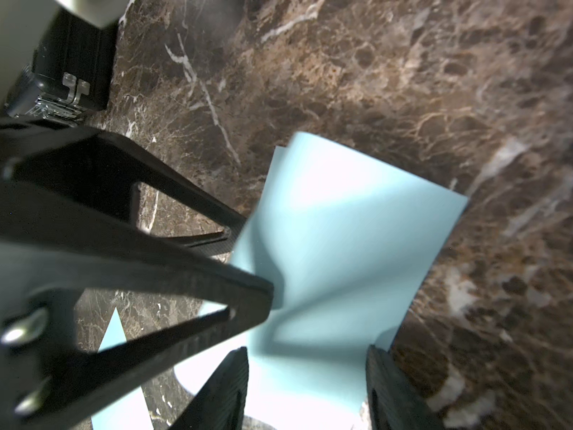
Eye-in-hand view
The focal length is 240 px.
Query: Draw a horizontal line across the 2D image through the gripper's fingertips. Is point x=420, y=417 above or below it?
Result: below
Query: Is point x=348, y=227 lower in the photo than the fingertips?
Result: no
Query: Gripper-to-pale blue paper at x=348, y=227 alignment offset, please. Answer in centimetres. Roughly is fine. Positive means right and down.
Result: [2, -4]
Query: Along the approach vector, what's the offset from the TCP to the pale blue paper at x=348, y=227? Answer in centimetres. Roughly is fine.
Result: 3
